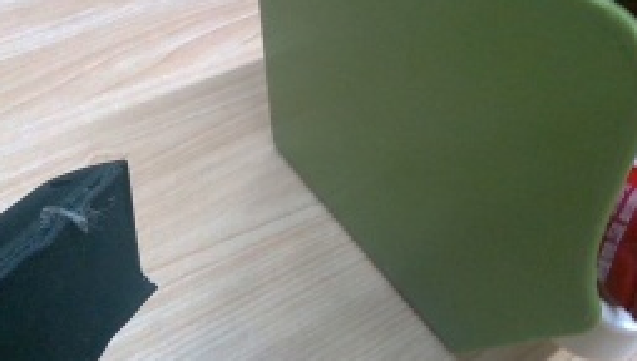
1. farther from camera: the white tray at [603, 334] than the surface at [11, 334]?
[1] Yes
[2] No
1
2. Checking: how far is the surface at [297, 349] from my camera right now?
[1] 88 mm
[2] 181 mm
2
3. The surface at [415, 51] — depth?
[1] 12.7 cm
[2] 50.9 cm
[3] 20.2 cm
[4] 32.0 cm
1
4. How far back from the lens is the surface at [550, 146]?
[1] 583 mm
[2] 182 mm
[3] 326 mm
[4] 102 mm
4
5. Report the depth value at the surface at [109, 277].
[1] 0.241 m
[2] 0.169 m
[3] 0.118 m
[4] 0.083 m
4
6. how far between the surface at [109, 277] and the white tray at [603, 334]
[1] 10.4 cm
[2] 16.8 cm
1
